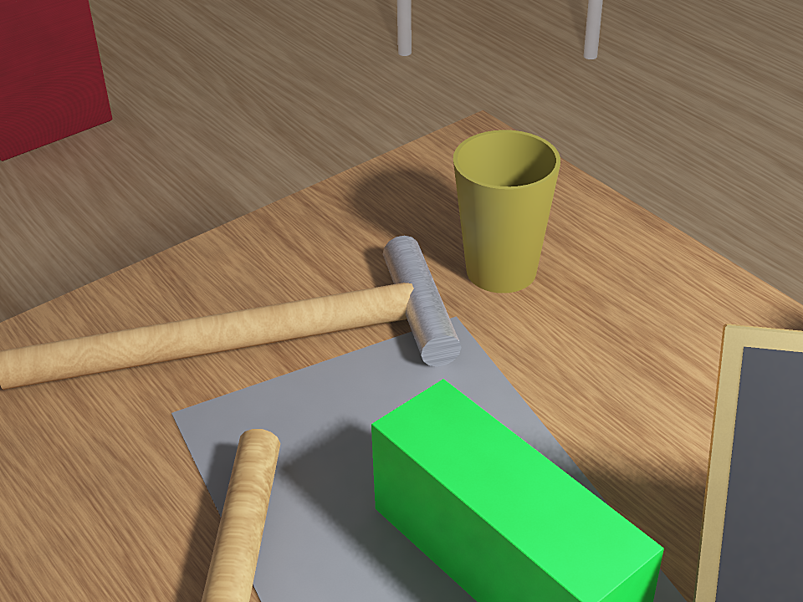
Tell me the depth offset from pixel column 587, row 562 to the cup located at column 504, row 211. Answer in cm. Answer: 21.1 centimetres
how far is it the hammer located at column 253, row 328 to the cup located at column 504, row 211
Answer in cm. Answer: 18.2 centimetres
camera to the hammer located at column 253, row 328 distance pls
Answer in cm. Answer: 77.3 centimetres
Can you tell me whether pixel column 777, row 213 or pixel column 204, row 31 is closer to the camera? Answer: pixel column 777, row 213
Looking at this photo, what's the depth of pixel column 505, row 333? Answer in cm. Answer: 79.7 centimetres
Of pixel column 340, row 79 and pixel column 200, row 436, which sits deeper in the scene? Answer: pixel column 340, row 79
